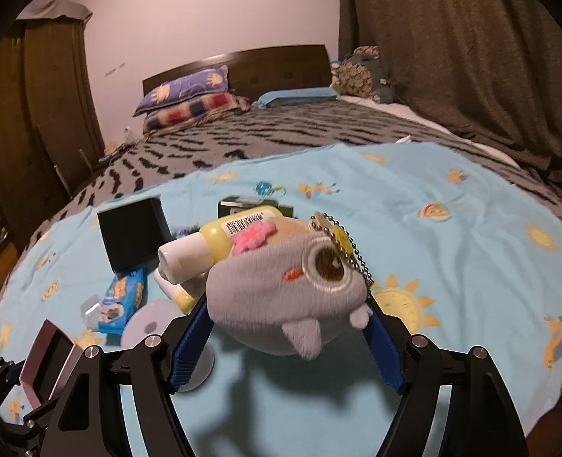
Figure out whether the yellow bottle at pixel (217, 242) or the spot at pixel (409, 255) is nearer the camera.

the yellow bottle at pixel (217, 242)

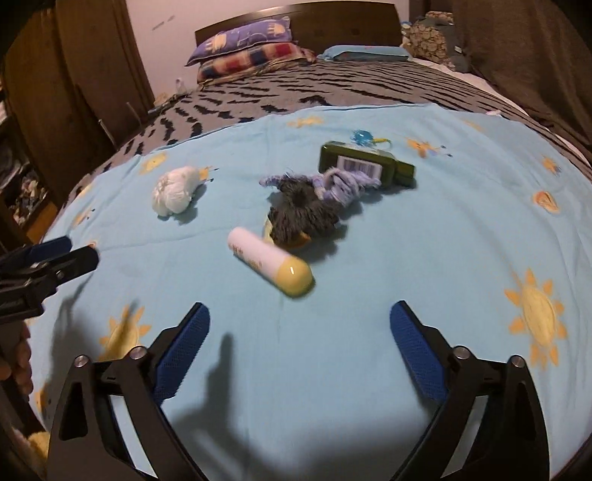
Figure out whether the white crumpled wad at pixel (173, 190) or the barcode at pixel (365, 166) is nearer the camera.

the barcode

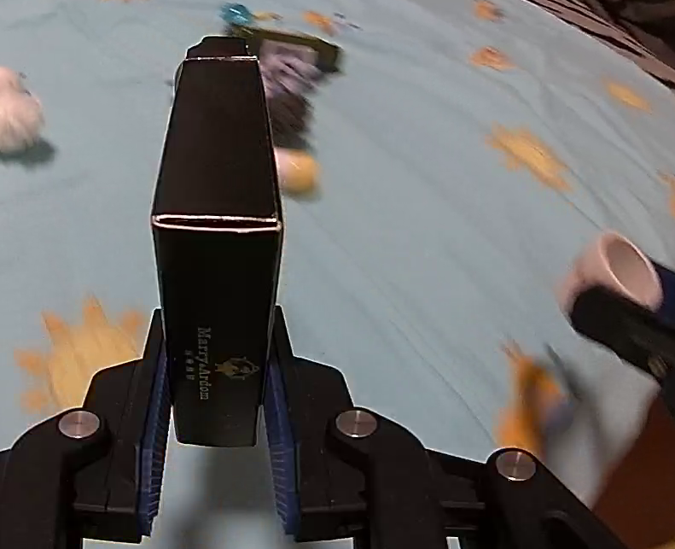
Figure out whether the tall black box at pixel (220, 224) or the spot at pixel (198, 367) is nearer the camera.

the tall black box at pixel (220, 224)

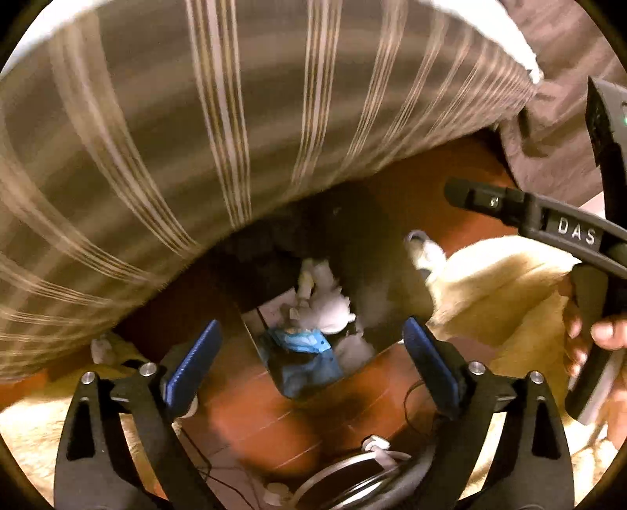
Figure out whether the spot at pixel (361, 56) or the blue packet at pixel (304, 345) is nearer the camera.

the spot at pixel (361, 56)

